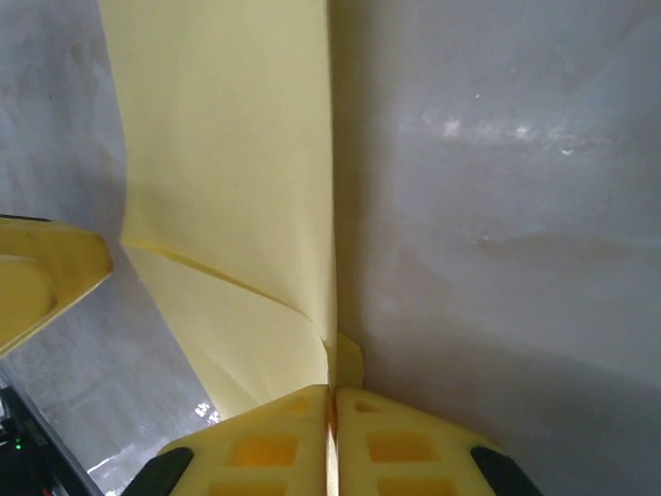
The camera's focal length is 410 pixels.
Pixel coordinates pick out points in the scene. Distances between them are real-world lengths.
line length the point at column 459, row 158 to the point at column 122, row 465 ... 10.3 inches
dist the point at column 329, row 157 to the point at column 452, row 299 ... 1.5 inches
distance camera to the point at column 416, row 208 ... 2.9 inches
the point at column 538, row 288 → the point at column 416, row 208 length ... 1.0 inches
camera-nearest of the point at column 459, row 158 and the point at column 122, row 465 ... the point at column 459, row 158
